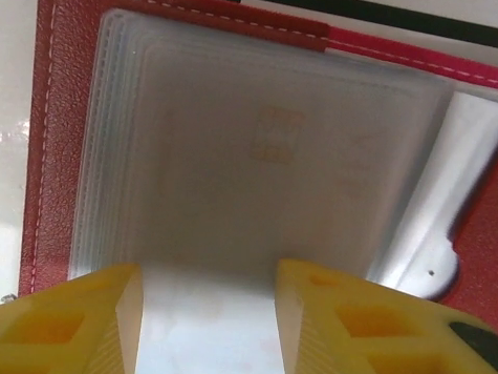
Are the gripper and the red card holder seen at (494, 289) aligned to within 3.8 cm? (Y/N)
N.

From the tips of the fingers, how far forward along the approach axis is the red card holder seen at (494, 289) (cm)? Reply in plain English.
The remaining forward travel before the fingers are even with the red card holder seen at (494, 289) is 0.6 cm.

